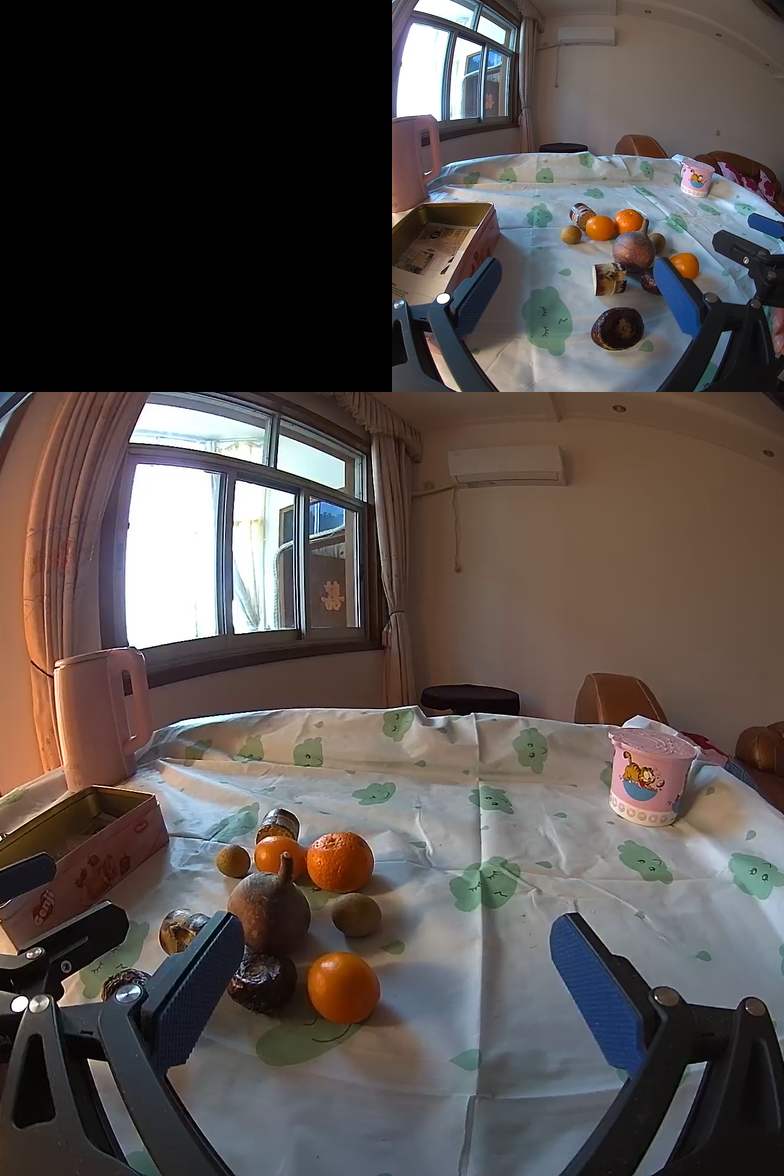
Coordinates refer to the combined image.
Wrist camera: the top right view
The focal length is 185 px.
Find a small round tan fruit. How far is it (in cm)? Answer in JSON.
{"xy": [571, 234], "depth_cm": 23.6}
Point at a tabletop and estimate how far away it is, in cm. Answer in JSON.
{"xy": [613, 181], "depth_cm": 46.7}
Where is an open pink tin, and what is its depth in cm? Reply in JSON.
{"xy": [483, 235], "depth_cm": 18.9}
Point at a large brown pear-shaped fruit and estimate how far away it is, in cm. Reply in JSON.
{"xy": [634, 252], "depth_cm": 17.9}
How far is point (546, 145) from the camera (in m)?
2.233
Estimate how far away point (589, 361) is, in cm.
10.4
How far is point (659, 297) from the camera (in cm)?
16.1
